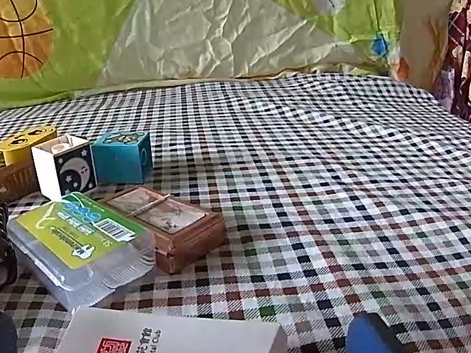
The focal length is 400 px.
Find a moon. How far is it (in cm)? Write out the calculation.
Location: (66, 165)
Opposite edges: (35, 172), (92, 160)
Size in pixels = sqrt((92 - 35)^2 + (172 - 160)^2) = 58 px
Physical size ≈ 4.1 cm
Distance = focal length * physical size / size in pixels = 400 * 4.1 / 58 = 28.3 cm
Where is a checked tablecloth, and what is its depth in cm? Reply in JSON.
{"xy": [372, 208], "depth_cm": 23.9}
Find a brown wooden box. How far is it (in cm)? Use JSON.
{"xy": [176, 227], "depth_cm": 20.7}
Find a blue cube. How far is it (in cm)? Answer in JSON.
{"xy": [121, 157], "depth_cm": 29.0}
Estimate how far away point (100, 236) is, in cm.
18.8
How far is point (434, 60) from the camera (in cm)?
60.2
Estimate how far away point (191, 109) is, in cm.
46.3
